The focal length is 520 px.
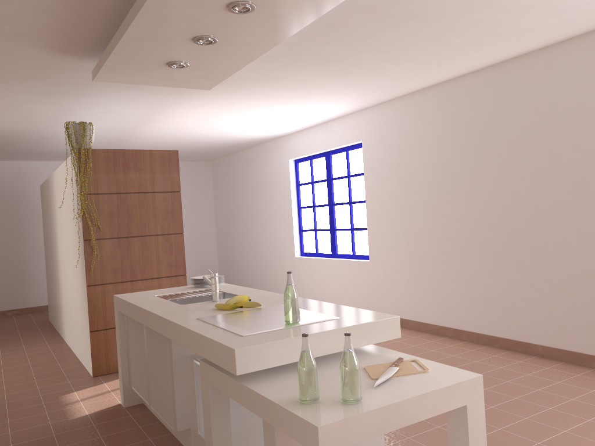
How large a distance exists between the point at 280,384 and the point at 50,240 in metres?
5.86

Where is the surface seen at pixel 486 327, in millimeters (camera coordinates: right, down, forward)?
(1729, 956, 4725)

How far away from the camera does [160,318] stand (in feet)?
9.04

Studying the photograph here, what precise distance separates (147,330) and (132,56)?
172 cm

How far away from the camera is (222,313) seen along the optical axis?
8.90ft

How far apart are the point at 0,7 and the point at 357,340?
2.53 m

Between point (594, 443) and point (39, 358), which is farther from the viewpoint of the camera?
point (39, 358)

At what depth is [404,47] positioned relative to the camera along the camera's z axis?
12.6 ft

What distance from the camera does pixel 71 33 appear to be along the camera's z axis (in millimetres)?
3179

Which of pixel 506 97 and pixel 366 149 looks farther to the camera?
pixel 366 149

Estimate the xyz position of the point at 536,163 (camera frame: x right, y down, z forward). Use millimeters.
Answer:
(1945, -486, 4202)

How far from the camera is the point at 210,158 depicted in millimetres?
9610

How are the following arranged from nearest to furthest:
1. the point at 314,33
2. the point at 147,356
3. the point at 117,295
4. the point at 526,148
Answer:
the point at 147,356 → the point at 314,33 → the point at 117,295 → the point at 526,148

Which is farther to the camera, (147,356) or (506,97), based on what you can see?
(506,97)

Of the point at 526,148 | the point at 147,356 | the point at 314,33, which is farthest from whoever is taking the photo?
the point at 526,148

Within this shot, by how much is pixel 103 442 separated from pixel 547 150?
3.82m

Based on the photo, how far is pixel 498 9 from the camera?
323cm

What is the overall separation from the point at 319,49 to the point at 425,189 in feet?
6.88

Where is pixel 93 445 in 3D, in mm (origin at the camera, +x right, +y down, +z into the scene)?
(-1218, 1325, 3073)

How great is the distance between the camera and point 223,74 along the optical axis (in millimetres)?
3774

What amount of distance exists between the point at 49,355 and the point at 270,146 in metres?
4.28

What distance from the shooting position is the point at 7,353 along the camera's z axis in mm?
5636

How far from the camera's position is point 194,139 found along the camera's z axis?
290 inches
